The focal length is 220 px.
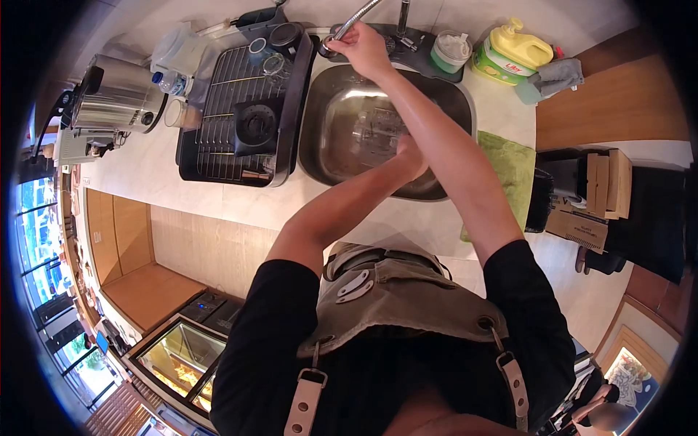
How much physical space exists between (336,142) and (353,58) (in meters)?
0.455

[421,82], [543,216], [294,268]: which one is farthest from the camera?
[543,216]

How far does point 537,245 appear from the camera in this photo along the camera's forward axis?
139.1cm

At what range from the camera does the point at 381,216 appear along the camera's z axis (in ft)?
1.802

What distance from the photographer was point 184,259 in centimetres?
165.9

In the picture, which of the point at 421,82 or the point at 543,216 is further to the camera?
the point at 543,216

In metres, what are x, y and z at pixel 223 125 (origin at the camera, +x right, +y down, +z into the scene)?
(-0.359, -0.252, 0.479)

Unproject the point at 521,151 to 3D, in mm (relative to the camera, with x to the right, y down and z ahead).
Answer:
(460, -191, 485)

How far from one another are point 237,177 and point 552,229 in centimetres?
196.9

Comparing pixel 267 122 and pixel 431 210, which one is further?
pixel 431 210

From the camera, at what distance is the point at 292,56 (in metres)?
0.391

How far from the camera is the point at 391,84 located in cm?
29.9

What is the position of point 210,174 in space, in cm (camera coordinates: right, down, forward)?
(-41.1, -12.6, 51.8)

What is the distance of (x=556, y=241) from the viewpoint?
140.0 cm

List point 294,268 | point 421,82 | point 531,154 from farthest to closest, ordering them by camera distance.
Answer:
1. point 421,82
2. point 531,154
3. point 294,268

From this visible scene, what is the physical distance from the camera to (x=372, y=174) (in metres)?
0.381

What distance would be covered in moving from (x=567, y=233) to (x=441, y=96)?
1430 mm

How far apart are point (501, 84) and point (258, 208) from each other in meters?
0.773

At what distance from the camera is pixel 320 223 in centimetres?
31.3

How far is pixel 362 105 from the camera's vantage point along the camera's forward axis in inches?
28.35

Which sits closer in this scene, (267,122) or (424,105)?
(424,105)

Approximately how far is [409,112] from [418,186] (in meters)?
0.466

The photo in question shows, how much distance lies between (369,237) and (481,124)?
424mm
